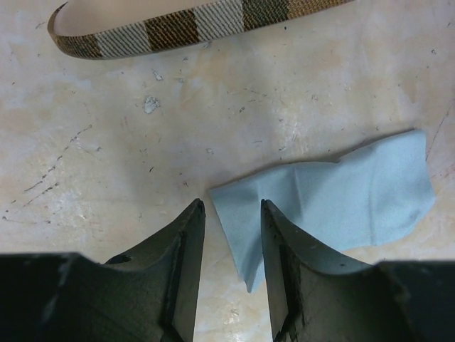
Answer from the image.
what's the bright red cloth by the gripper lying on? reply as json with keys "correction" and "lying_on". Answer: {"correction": "the cloth is light blue, not bright red", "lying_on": "a pale, mottled surface with small cracks"}
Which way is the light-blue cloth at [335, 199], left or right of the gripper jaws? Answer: right
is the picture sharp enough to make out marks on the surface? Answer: yes, it's clear enough that you can see the small cracks and specks on the surface.
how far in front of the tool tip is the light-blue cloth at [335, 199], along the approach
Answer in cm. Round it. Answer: 1
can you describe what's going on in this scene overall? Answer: a black two-fingered gripper is pointing down over a pale, mottled, stone-like surface, with a light-blue cloth lying near its fingertips. at the top edge there's part of a curved object with a brown, black and beige patterned band.
